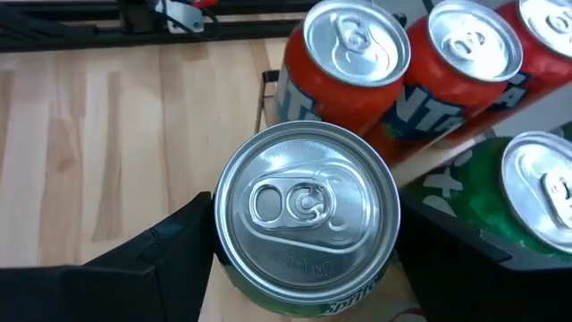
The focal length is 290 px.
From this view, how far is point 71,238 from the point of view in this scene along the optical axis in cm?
32.5

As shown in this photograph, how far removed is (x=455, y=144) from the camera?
25.0 centimetres

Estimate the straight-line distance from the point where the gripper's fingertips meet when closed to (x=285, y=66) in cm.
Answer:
7.7

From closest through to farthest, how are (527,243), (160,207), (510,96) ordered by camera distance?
1. (527,243)
2. (510,96)
3. (160,207)

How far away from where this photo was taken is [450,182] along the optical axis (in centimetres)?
14.4

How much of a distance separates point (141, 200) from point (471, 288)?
1.184 ft

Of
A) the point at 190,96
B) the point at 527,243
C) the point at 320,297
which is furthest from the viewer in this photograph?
the point at 190,96

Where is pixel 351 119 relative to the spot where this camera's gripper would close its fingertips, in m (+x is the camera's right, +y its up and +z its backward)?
(0.024, 0.038, -0.038)

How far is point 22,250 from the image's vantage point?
1.029 feet

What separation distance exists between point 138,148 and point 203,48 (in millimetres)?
186

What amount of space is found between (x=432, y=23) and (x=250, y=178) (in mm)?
135

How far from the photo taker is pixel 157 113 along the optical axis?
39.9cm

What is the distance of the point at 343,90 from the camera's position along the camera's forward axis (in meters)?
0.135

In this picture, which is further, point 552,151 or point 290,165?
point 552,151

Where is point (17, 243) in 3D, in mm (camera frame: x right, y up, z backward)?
(-294, -94, -315)

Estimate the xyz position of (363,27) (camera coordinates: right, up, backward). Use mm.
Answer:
(39, 65, -143)

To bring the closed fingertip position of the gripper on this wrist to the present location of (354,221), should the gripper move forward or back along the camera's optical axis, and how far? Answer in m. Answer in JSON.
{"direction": "back", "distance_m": 0.020}

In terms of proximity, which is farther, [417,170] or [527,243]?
[417,170]

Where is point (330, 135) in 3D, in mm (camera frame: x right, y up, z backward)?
(16, 8, -99)

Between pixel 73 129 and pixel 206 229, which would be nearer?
pixel 206 229

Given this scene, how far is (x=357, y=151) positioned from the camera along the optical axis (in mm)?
97

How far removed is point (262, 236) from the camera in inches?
3.42

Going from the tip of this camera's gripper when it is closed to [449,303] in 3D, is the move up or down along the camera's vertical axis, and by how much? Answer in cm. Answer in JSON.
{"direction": "down", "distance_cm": 1.9}

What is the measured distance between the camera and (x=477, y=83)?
5.76 inches

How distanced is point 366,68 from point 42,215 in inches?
15.24

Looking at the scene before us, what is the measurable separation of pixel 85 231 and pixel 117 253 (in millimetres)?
336

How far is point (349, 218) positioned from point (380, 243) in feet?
0.038
